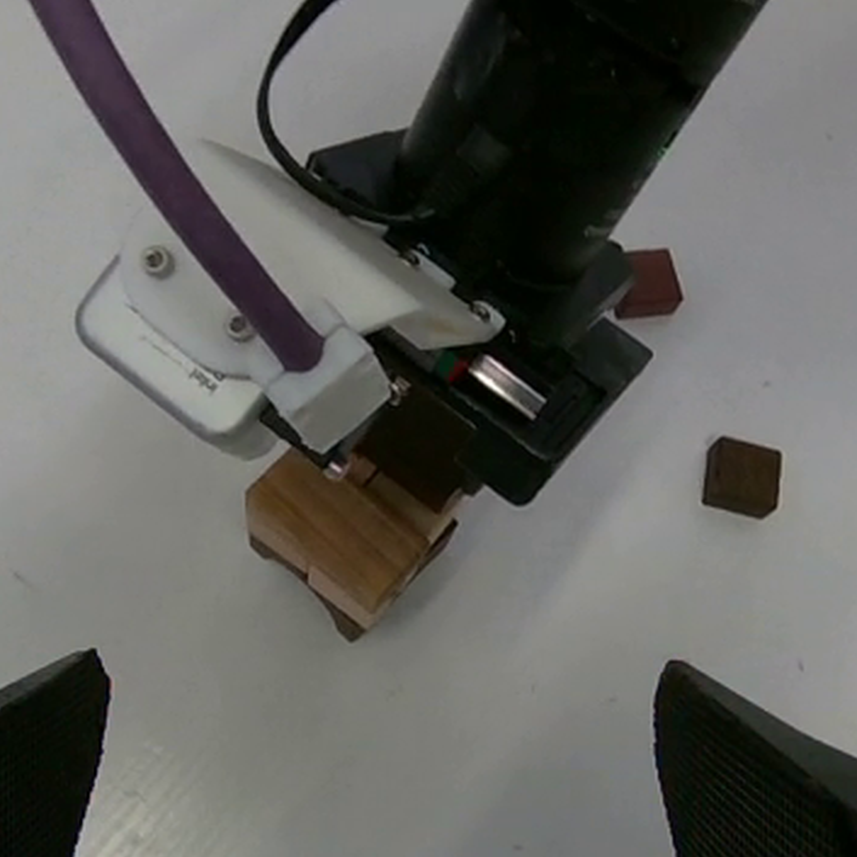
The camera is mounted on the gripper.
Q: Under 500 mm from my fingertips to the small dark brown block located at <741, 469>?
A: yep
